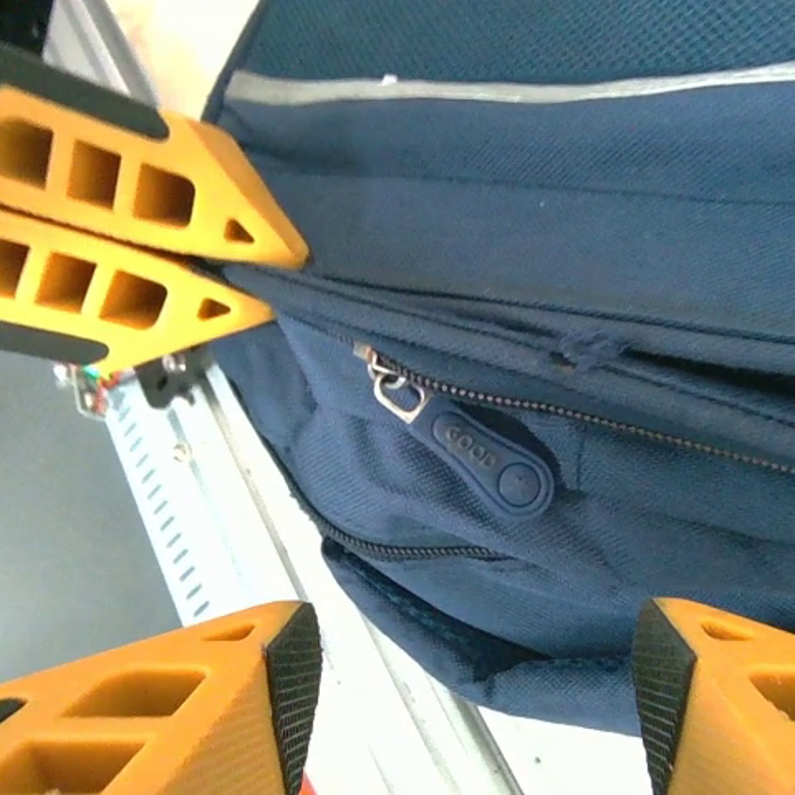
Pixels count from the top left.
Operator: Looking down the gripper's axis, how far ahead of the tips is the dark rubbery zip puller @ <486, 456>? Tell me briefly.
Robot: 1.3 in more.
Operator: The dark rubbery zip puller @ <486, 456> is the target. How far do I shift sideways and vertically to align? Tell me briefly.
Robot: Correction is 0.0 in to the right and 0.4 in up.
